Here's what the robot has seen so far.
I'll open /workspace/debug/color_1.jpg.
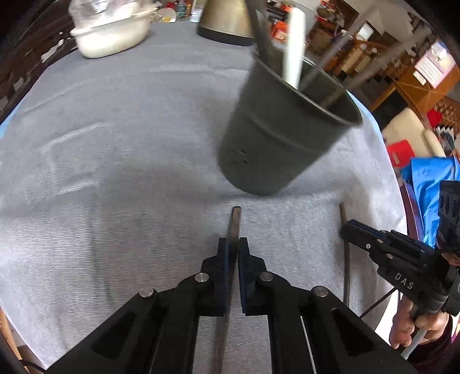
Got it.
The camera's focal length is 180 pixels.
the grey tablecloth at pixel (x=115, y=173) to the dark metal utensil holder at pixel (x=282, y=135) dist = 4.8 in
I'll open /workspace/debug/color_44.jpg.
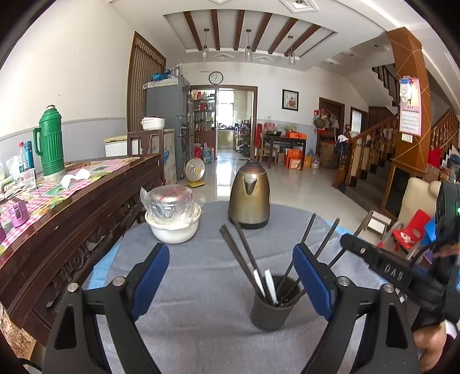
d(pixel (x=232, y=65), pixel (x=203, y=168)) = 119.1 in
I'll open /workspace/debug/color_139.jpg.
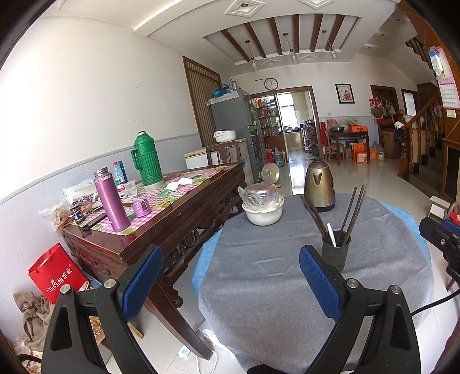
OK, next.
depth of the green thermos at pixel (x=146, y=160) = 33.2 in
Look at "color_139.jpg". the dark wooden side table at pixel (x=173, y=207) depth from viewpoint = 21.5 in
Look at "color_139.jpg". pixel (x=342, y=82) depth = 122.6 in
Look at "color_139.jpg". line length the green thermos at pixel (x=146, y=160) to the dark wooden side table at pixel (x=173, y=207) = 17.8 in
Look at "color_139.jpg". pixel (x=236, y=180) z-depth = 41.0 in
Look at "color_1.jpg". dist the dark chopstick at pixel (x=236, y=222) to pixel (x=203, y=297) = 2.6 in
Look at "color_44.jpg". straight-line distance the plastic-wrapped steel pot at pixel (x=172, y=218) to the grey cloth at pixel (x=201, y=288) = 7.9 in
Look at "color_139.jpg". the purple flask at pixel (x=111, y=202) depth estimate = 16.5 in
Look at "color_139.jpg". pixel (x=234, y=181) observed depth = 39.7 in
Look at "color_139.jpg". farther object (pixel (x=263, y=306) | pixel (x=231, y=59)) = pixel (x=231, y=59)
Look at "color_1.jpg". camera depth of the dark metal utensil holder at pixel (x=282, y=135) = 3.1 in
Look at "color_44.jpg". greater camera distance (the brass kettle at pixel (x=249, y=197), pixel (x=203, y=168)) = pixel (x=203, y=168)
